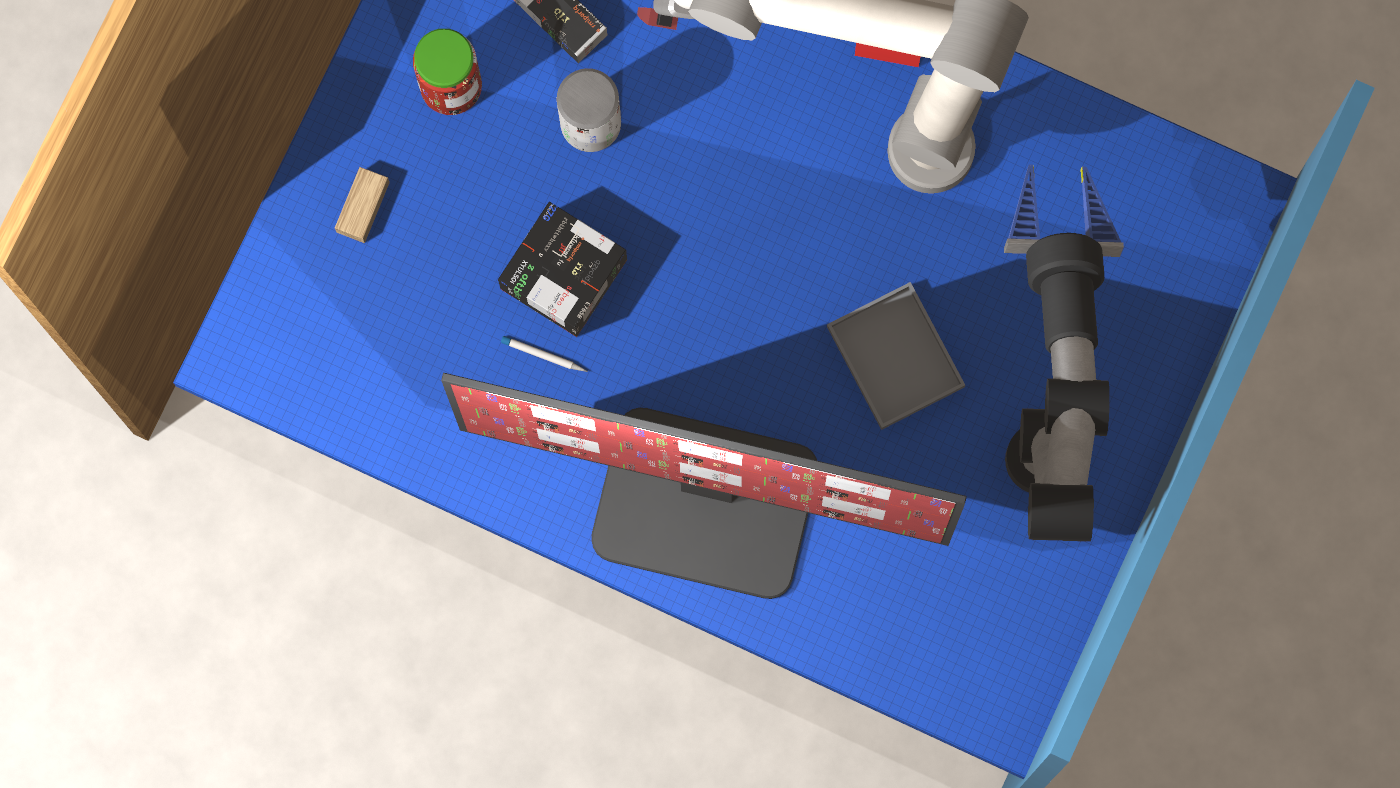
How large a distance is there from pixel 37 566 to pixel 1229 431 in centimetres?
147.4

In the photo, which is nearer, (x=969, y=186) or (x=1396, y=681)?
(x=969, y=186)

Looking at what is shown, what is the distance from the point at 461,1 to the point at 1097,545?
2.983ft

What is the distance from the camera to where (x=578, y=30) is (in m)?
4.88

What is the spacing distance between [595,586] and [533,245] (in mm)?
817

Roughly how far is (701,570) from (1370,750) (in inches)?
42.97

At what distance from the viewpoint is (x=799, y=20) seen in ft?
14.43

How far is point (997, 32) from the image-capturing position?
4.32 m

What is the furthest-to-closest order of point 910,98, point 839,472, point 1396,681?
point 1396,681 > point 910,98 > point 839,472

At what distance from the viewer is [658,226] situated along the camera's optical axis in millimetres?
4878

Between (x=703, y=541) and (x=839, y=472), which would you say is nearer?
(x=839, y=472)

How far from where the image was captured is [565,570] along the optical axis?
18.145 ft

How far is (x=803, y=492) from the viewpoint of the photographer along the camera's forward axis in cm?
453.8

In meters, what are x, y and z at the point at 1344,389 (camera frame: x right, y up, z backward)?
(0.795, 0.006, -5.562)

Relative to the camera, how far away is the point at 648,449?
4501 mm

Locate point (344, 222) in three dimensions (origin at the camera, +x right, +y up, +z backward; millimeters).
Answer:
(-382, 185, -4853)

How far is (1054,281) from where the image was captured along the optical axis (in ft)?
15.15
